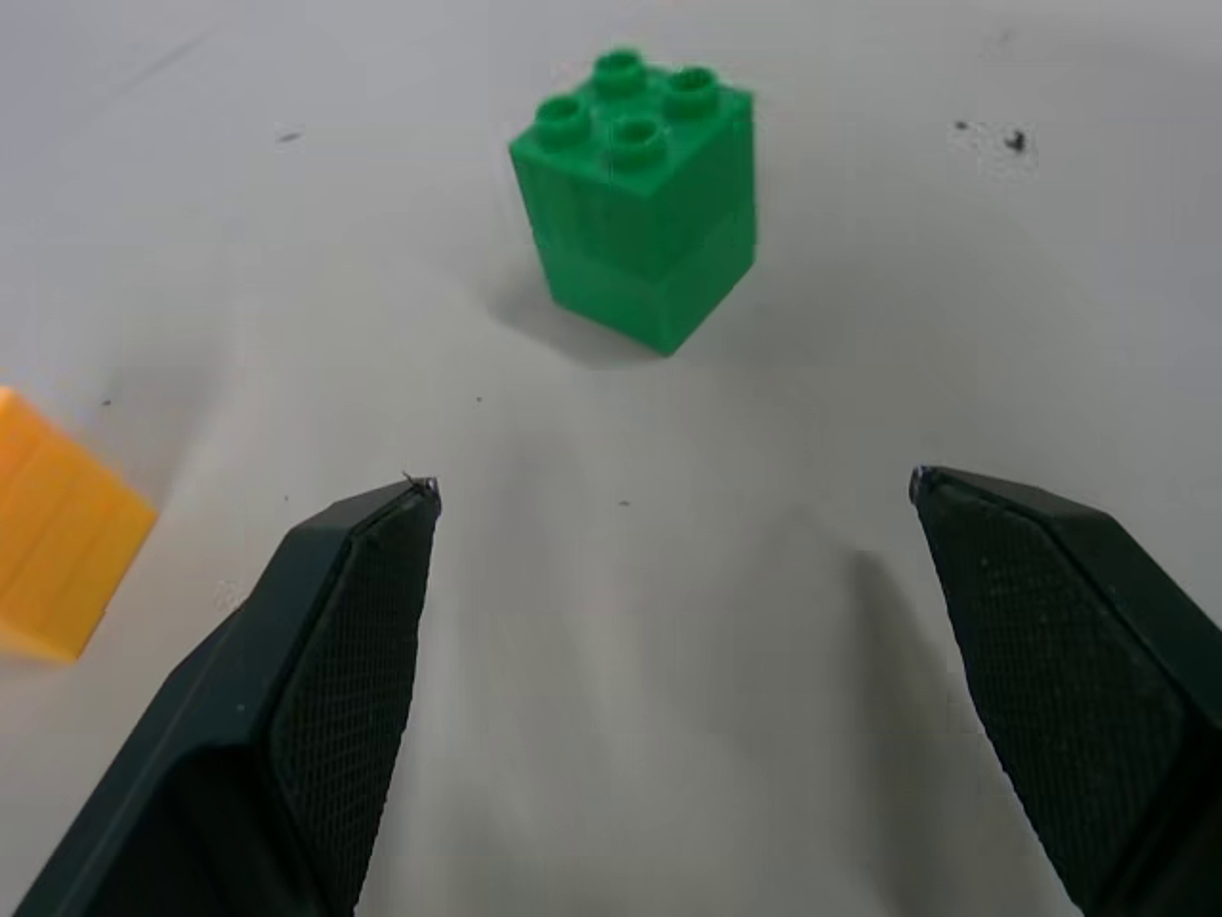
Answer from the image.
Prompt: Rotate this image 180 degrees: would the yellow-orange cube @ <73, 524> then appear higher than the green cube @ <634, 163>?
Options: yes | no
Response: yes

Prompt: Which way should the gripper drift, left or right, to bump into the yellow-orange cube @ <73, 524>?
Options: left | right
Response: left

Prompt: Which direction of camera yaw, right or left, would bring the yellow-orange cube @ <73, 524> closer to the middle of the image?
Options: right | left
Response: left

